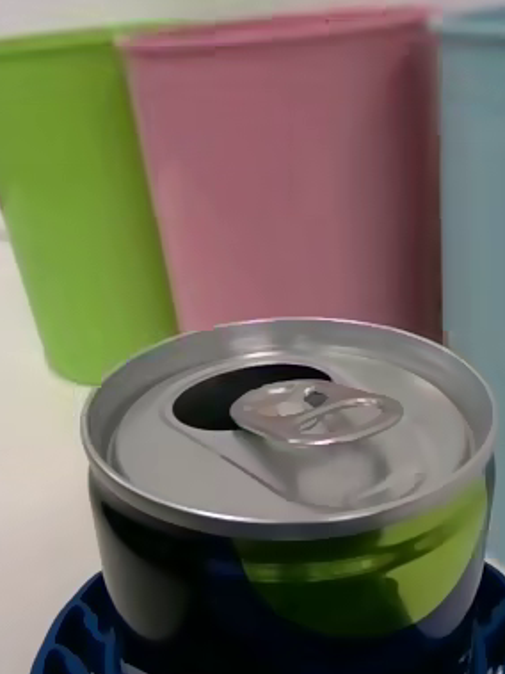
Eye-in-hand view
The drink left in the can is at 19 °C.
how far is the spot at pixel (68,54) from the pink bin at pixel (292,187) in real life
In inches, please. 6.5
Need to know if the spot at pixel (210,162) is further from the camera than the spot at pixel (479,205). yes
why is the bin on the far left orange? It isn't orange, the bin on the far left is lime green.
closer to camera: the pink bin at pixel (292,187) or the spot at pixel (313,11)? pink bin at pixel (292,187)
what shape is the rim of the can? The rim is round, and looks like an oval from this angle.
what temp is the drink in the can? The drink is at 19 °C.
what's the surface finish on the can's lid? The lid is smooth, shiny silver metal.
distance from camera to the spot at pixel (402,296) in inches? 13.9
